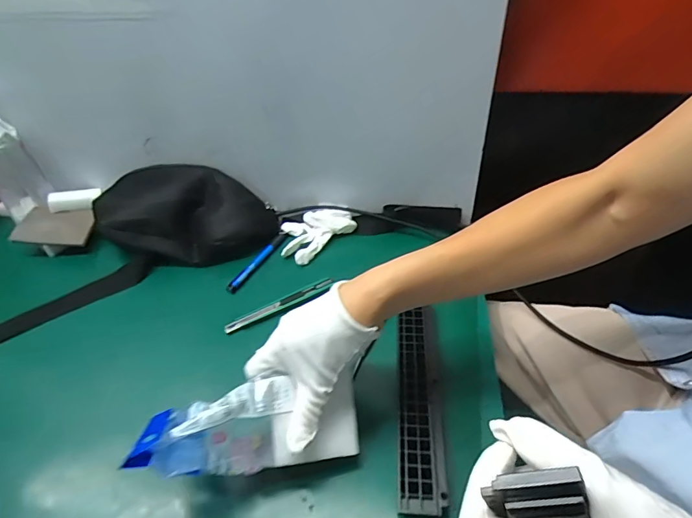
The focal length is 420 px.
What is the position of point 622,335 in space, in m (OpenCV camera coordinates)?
(0.302, 0.084, 0.454)

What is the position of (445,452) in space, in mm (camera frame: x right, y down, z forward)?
(85, 166, 356)

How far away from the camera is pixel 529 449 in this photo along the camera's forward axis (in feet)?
0.650

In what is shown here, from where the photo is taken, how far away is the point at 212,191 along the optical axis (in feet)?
1.867

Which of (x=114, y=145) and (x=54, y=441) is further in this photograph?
(x=114, y=145)

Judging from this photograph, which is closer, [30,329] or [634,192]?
[634,192]

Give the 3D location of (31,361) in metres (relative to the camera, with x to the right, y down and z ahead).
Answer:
(-0.353, 0.115, 0.467)

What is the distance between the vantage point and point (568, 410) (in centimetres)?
49.5

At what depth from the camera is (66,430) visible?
443mm

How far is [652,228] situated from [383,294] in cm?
20.7

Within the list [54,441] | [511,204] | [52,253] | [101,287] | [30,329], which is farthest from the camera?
[52,253]

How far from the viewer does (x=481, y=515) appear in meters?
0.181

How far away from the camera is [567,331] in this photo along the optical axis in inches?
19.29

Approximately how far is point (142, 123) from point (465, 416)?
55.8 centimetres

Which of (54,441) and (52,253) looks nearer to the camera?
(54,441)

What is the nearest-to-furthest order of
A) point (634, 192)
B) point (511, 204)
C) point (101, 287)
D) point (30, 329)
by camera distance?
point (634, 192)
point (511, 204)
point (30, 329)
point (101, 287)

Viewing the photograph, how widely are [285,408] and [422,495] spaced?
0.419 feet

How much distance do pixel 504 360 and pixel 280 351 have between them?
32.4 centimetres

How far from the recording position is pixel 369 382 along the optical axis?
45.7 centimetres

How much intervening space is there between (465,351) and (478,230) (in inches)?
6.46

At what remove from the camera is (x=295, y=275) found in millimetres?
560

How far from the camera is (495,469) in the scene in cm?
19.7

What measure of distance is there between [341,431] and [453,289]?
151 mm
